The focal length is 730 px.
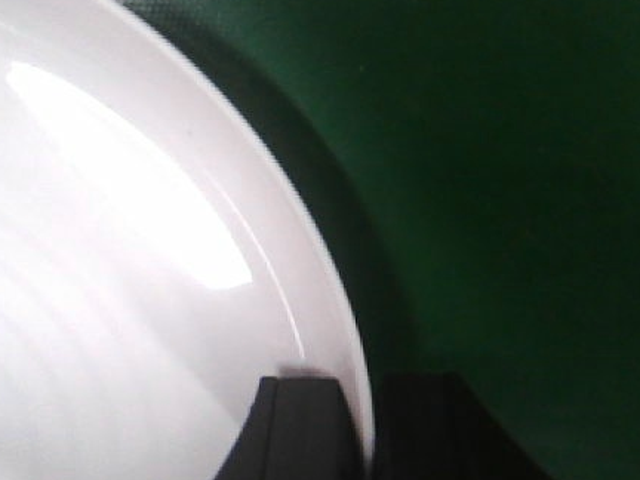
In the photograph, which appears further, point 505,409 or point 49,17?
point 505,409

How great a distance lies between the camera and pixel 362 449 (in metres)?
0.108

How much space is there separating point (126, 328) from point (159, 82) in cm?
5.9

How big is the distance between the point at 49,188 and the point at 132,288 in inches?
1.01

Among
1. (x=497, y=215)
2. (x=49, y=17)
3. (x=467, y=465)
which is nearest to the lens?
(x=467, y=465)

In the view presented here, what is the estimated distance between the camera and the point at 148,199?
0.129 metres

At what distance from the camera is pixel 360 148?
0.133 m

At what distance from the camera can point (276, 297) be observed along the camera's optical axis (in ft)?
0.408

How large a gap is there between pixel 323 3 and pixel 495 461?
0.266 ft

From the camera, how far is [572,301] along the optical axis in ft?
0.456

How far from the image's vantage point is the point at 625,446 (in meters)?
0.145

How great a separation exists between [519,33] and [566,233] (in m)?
0.038

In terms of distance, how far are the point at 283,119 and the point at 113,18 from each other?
0.035 meters

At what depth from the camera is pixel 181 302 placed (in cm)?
14.8

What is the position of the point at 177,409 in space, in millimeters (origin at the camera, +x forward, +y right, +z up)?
(152, -29, -35)

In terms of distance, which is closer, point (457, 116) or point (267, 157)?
point (267, 157)

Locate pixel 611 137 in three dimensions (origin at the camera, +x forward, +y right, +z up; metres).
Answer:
(0.133, 0.054, 0.019)

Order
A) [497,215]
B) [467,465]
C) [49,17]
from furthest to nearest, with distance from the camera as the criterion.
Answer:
[497,215]
[49,17]
[467,465]

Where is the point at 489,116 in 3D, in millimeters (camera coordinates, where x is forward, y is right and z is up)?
(132, 31, 23)

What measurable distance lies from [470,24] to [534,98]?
18 millimetres

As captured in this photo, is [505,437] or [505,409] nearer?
[505,437]

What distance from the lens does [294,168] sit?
13.3 centimetres

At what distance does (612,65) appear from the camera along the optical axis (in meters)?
0.130
